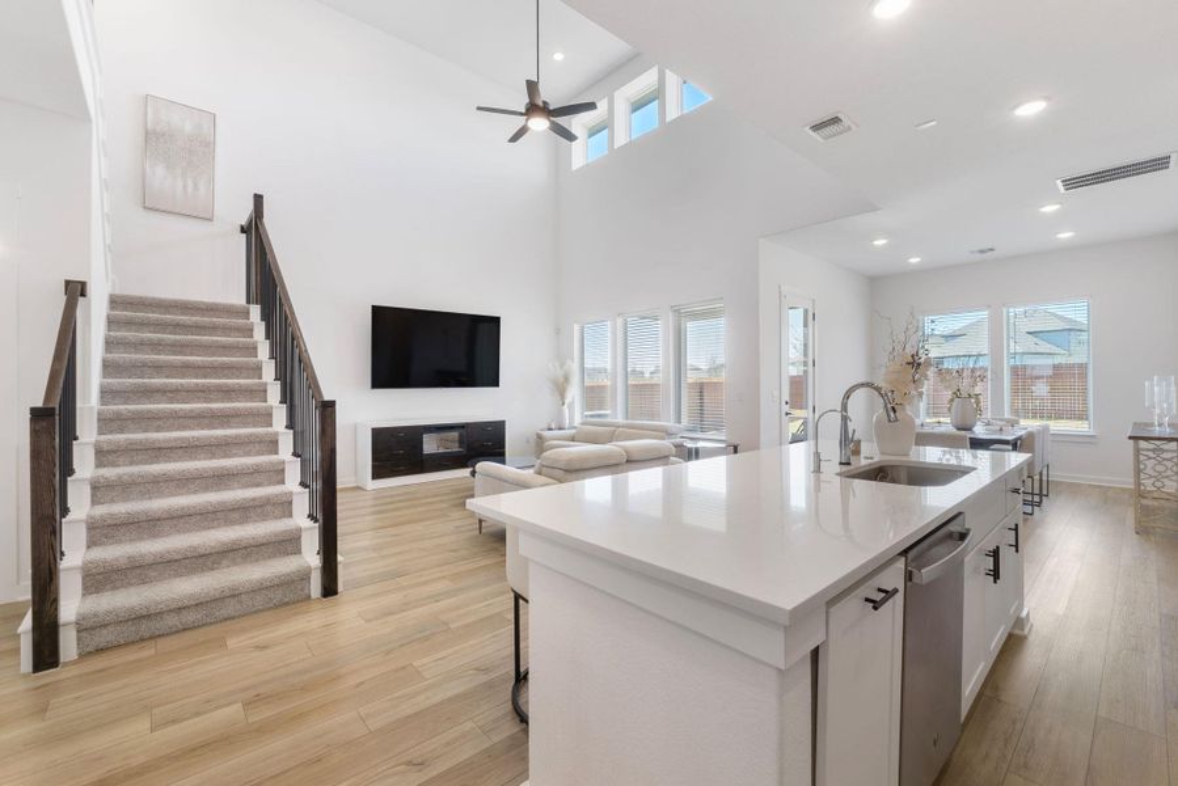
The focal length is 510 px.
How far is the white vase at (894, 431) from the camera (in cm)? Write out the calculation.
Endpoints: (904, 408), (904, 456)
Real size: about 22.8 cm
Apparent size = 456 - 408 = 48 px
Distance = focal length * real size / apparent size = 510 * 22.8 / 48 = 242.2 cm
